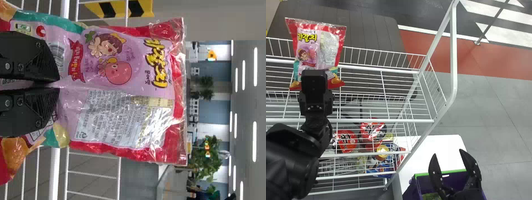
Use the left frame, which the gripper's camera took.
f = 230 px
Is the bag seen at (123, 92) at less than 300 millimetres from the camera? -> yes
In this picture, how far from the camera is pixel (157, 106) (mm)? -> Somewhere near 223 millimetres.
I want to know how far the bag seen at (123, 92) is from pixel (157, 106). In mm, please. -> Around 38 millimetres, point to point.
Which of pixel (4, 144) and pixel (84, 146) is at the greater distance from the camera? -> Pixel (84, 146) is the farther one.
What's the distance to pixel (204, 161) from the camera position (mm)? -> The camera is 7964 millimetres from pixel (204, 161).
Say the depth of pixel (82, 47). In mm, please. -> That's 211 millimetres.
